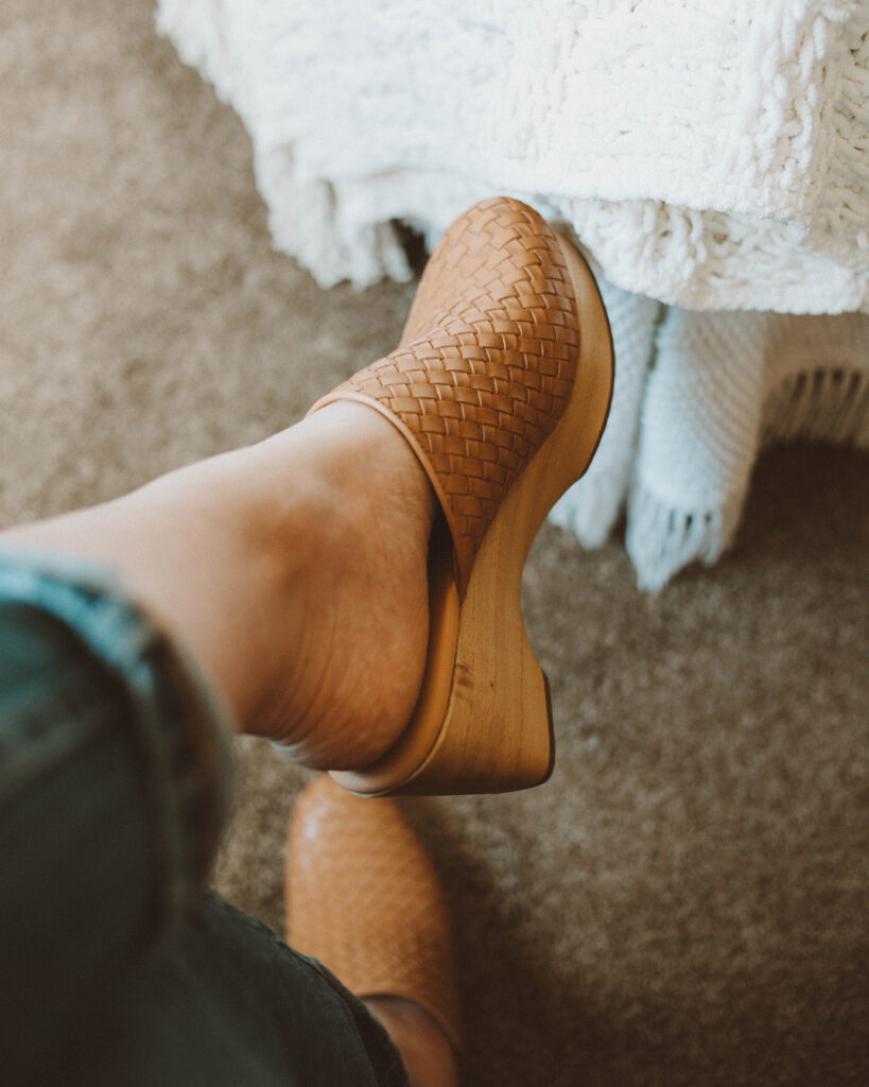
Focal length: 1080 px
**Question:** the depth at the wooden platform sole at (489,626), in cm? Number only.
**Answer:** 41.3

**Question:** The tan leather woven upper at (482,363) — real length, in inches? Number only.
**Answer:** 6.0

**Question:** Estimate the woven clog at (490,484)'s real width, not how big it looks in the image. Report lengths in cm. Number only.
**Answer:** 10.1

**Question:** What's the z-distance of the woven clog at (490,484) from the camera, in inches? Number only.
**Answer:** 16.0

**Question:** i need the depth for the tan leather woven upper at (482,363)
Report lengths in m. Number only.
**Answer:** 0.411

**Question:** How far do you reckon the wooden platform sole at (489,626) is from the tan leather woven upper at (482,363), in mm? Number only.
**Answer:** 100

